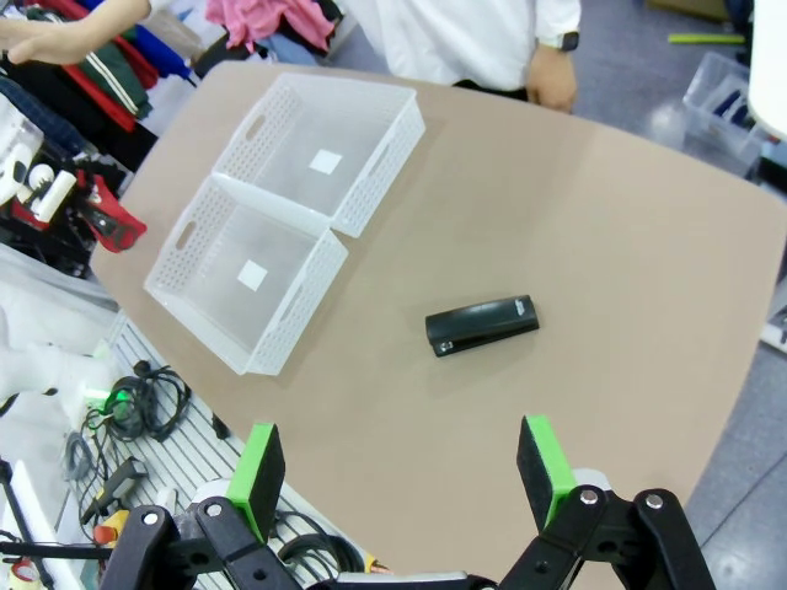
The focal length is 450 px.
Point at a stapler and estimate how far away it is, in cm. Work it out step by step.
Position in the image: (482, 325)
Edge pixels: (428, 338), (534, 308)
Apparent size = √((534 − 428)² + (338 − 308)²) = 110 px
Real size ≈ 11.3 cm
Distance = focal length × real size / apparent size = 450 × 11.3 / 110 = 46.2 cm
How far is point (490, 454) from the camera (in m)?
0.442
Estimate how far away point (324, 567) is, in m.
0.587
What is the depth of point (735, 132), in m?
1.139
